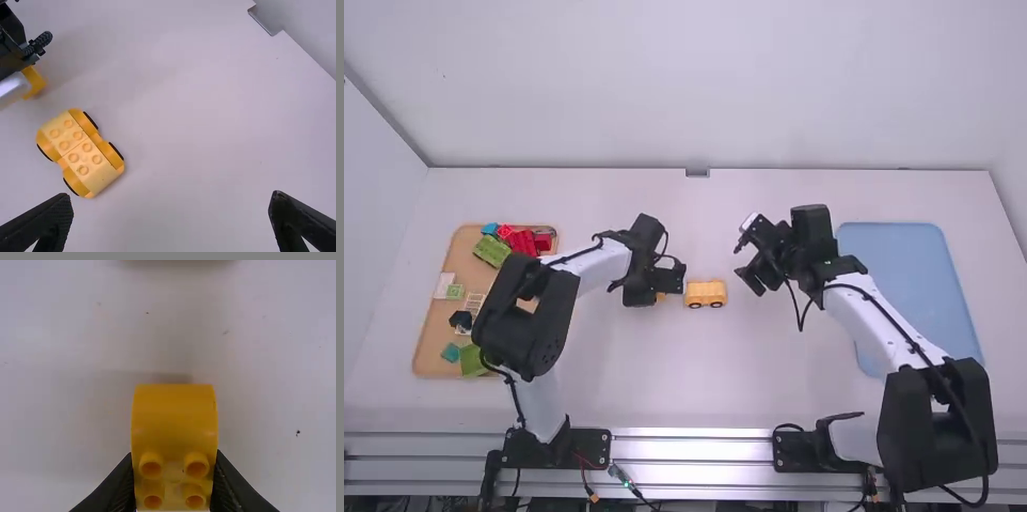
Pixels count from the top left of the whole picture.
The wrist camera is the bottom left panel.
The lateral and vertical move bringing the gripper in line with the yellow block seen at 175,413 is zero centimetres right and three centimetres up.
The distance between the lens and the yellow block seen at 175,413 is seven centimetres.
